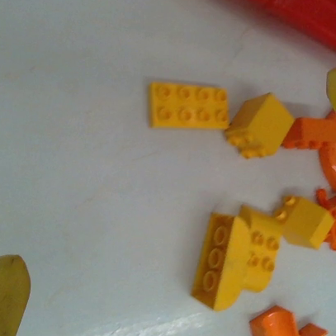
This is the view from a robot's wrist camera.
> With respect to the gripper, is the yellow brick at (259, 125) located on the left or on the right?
Right
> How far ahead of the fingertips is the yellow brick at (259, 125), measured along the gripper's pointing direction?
6.2 in
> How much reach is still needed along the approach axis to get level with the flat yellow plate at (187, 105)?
6.3 in
